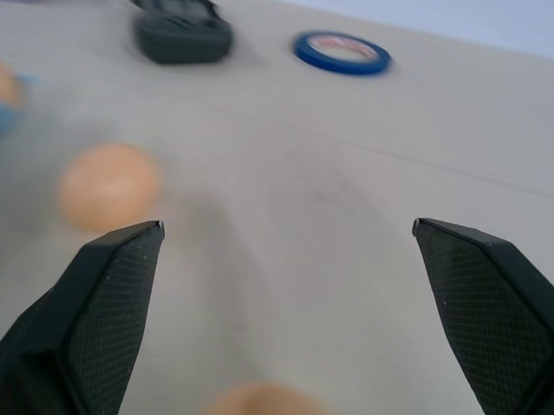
pixel (466,303) depth (m) = 0.078
pixel (516,353) distance from lens (m) = 0.064
closer to viewer pixel (103,258) vs pixel (242,230) = pixel (103,258)
viewer distance to pixel (475,271) (m) = 0.075
nearer the camera, pixel (282,54) or pixel (118,393) = pixel (118,393)
pixel (475,271) distance from pixel (242,230) (m) = 0.129
